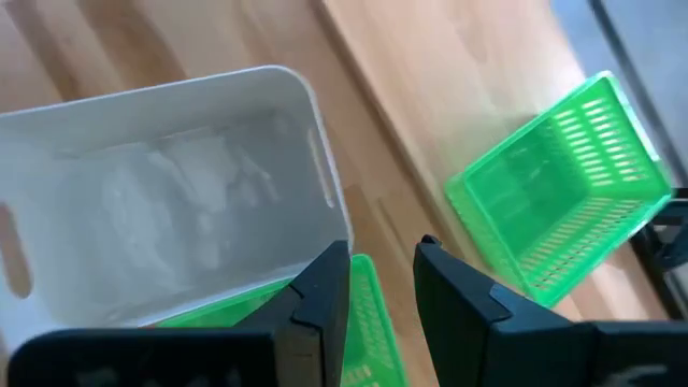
Of point (570, 159) and point (280, 84), the one with the larger depth is point (570, 159).
Seen from the camera, point (120, 248) lies at a depth of 27.2 centimetres.
Between point (343, 218) and point (168, 149), the object deeper in the scene is point (168, 149).
Seen from the camera, of point (529, 77) and point (85, 42) the further one is point (529, 77).
